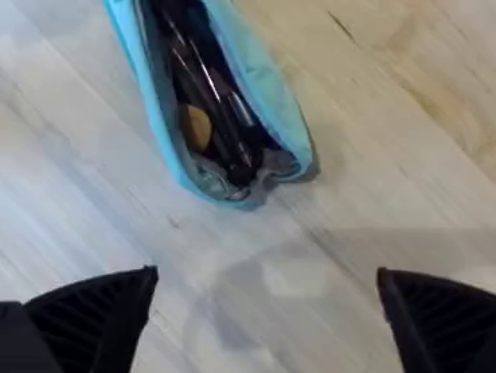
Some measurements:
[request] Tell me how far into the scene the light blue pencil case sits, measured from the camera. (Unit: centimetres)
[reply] 32.5 centimetres.
